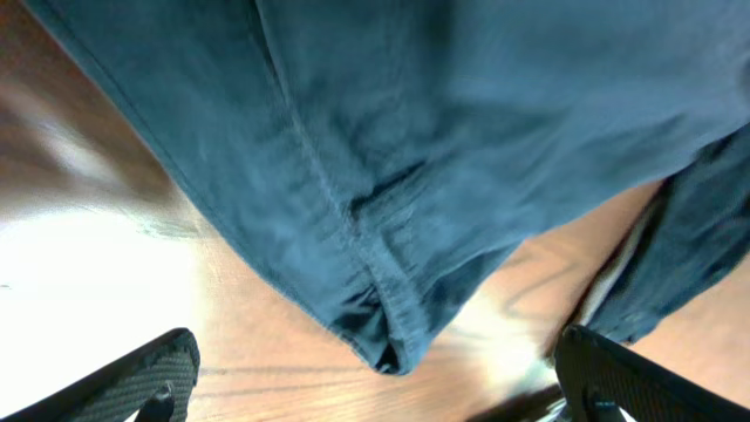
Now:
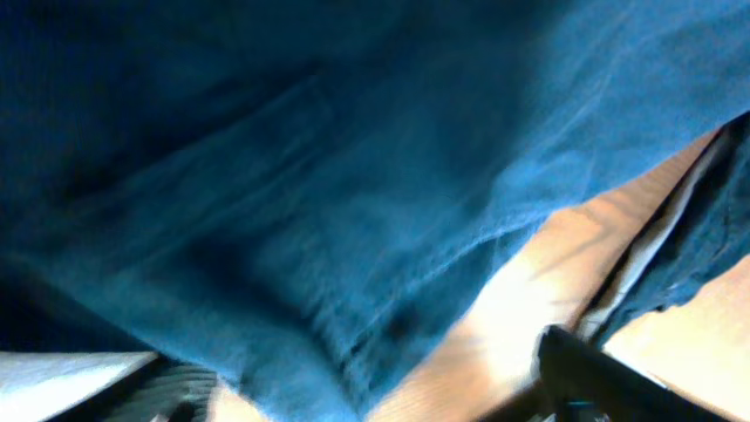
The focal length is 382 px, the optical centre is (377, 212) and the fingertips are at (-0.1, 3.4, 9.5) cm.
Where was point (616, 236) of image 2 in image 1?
[580, 270]
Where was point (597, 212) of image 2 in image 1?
[563, 250]
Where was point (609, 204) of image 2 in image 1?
[573, 245]
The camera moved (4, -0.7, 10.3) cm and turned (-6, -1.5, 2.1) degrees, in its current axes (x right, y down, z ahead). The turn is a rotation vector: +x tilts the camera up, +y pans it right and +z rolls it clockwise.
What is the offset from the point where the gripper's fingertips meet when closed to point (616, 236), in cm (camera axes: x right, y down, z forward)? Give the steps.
Same point in image 1: (580, 270)
Lens distortion: small
With the camera's turn undone = (580, 270) rotated by (6, 1.5, -2.1) degrees = (592, 222)
Shift in x = 592 - 616 = -24 px
Pixels from centre = 592 - 377 = 215 px
Depth = (focal length · move right - pixels from centre · move ahead) / shift = (382 · 4 - 215 · 10.3) / (-24) = (1528 - 2214.5) / (-24) = -686.5 / (-24) = 28.6 cm
Right of the camera ≈ 18.1 cm
Down from the camera ≈ 1.8 cm
Offset = (right, down, depth) - fingertips = (18.1, 1.8, 28.6) - (-0.1, 3.4, 9.5) = (18.2, -1.6, 19.1) cm
Between the fingers? no
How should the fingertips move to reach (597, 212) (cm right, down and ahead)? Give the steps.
Same point in image 1: (563, 250)
Lens distortion: small
With the camera's turn undone = (563, 250) rotated by (6, 1.5, -2.1) degrees = (575, 203)
Shift in x = 575 - 597 = -22 px
Pixels from centre = 575 - 377 = 198 px
Depth = (focal length · move right - pixels from centre · move ahead) / shift = (382 · 4 - 198 · 10.3) / (-22) = (1528 - 2039.4) / (-22) = -511.4 / (-22) = 23.2 cm
Right of the camera = (x - centre x) · depth / focal length = (597 - 377) · 23.2 / 382 = 13.4 cm
Down from the camera = (y - centre y) · depth / focal length = (212 - 212) · 23.2 / 382 = 0.0 cm
Offset = (right, down, depth) - fingertips = (13.4, 0.0, 23.2) - (-0.1, 3.4, 9.5) = (13.5, -3.4, 13.7) cm
Between the fingers? no
